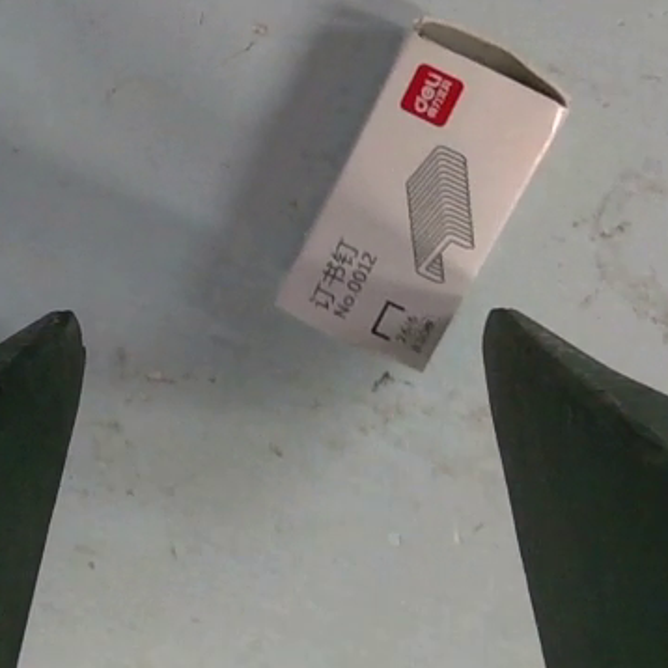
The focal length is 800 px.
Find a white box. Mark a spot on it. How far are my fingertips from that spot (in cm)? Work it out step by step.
Where the fingertips would meet: at (281, 325), depth ≈ 14.9 cm
White box: at (467, 114), depth ≈ 13.5 cm
Ahead = object depth - fingertip depth = 13.5 - 14.9 = -1.4 cm
Right of the fingertips ≈ 3.1 cm
Down from the fingertips ≈ -3.7 cm
Total distance = √(ahead² + right² + down²) = √((-1.4)² + 3.1² + (-3.7)²) = 5.0 cm
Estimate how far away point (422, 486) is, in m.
0.171
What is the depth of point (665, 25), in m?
0.144
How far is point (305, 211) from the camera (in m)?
0.158
